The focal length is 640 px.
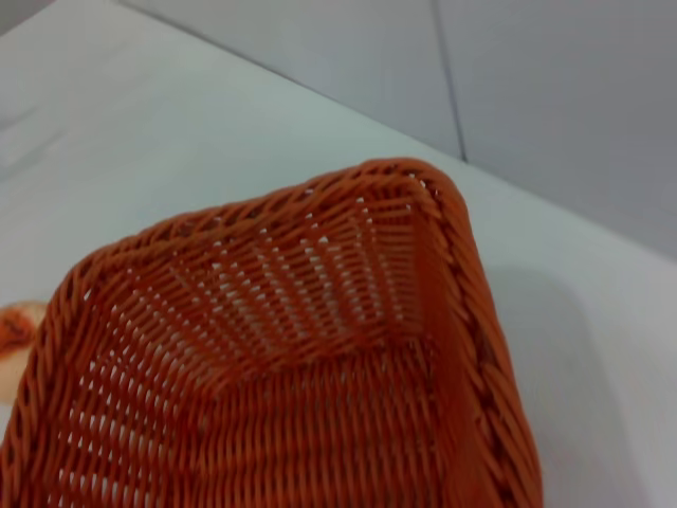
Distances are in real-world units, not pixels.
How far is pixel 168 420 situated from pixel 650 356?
234mm

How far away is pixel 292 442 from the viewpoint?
1.018ft

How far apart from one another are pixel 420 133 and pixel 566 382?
0.187m

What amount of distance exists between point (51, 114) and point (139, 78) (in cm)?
8.4

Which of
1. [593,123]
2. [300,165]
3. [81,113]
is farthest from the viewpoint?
[81,113]

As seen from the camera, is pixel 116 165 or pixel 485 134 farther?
pixel 116 165

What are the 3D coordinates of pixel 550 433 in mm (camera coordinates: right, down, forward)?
(90, 78, 285)

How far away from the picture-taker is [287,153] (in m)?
0.450

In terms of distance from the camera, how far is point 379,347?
0.332 metres

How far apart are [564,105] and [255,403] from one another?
0.211 meters

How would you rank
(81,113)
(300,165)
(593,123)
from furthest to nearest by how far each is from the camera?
(81,113)
(300,165)
(593,123)

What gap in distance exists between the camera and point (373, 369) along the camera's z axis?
12.78 inches

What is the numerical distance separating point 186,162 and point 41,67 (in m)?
0.264

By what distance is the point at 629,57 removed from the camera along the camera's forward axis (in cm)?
25.2

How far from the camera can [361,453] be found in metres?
0.298

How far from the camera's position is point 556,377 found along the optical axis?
0.983 feet

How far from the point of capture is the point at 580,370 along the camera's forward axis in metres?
0.299

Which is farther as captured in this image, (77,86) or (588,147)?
(77,86)

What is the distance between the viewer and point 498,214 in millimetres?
367

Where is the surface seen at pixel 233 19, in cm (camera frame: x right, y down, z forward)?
(-8.7, -18.2, 49.7)

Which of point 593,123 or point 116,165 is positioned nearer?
point 593,123

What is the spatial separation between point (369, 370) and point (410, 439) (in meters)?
0.043

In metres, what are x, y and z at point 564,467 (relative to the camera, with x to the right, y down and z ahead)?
(0.093, 0.090, 0.275)
